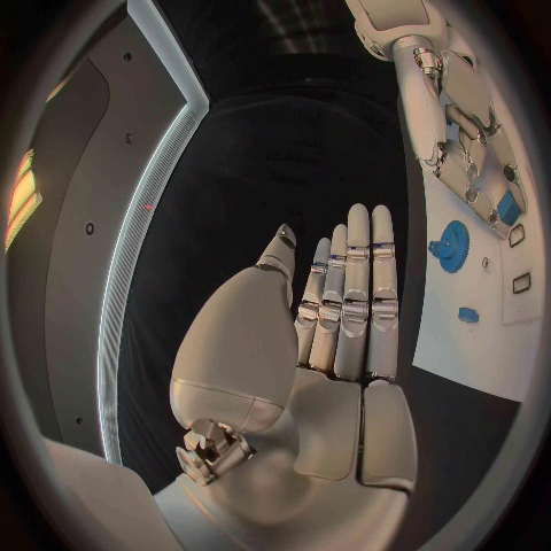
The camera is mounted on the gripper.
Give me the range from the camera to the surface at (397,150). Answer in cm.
The surface at (397,150) sits about 55.0 cm away.
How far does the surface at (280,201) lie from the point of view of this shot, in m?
Roughly 0.679 m.
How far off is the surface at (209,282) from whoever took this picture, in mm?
About 700 mm from the camera.
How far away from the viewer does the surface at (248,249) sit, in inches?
The surface at (248,249) sits about 26.5 in away.
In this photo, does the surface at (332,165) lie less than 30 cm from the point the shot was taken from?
no
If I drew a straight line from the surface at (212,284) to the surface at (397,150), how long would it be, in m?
Roughly 1.063 m in a straight line.
